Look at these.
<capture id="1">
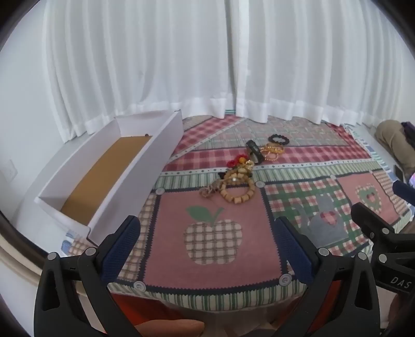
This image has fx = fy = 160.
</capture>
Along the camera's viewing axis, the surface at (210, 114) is 27.9 inches out.
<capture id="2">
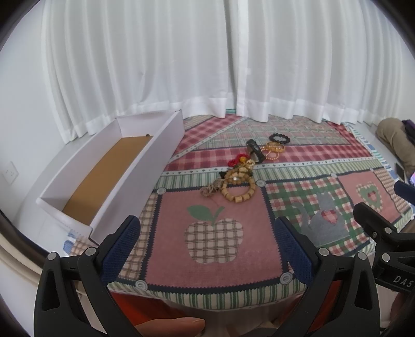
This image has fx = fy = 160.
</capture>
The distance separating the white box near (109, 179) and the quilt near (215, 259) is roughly 15.3 inches.
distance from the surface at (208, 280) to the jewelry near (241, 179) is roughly 9.6 inches
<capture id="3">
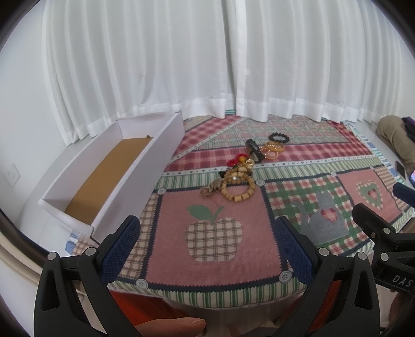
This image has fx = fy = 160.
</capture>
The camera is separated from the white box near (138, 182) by 12.8 inches.
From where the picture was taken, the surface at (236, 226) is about 11.9 inches away.
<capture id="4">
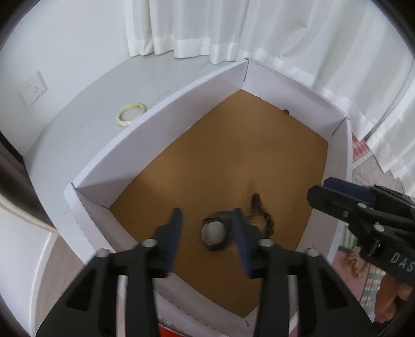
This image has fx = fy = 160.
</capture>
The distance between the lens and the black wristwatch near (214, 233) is 7.9 inches.
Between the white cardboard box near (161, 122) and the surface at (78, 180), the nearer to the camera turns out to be the surface at (78, 180).
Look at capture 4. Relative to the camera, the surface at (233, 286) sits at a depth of 6.9 inches.
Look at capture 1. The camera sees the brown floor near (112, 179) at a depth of 16.7 inches.
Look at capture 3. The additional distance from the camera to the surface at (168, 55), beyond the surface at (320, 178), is 5.9 inches.
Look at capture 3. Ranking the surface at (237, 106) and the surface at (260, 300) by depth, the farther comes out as the surface at (237, 106).
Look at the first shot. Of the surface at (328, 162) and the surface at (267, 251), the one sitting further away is the surface at (328, 162).
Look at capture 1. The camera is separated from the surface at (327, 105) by 23.4 inches.
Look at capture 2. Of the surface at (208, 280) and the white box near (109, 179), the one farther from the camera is the white box near (109, 179).
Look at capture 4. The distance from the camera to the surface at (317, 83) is 14.0 inches.
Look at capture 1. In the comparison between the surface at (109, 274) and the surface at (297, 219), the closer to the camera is the surface at (109, 274).
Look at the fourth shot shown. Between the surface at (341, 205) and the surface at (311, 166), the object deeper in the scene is the surface at (311, 166).
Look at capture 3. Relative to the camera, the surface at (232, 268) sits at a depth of 9.2 inches.
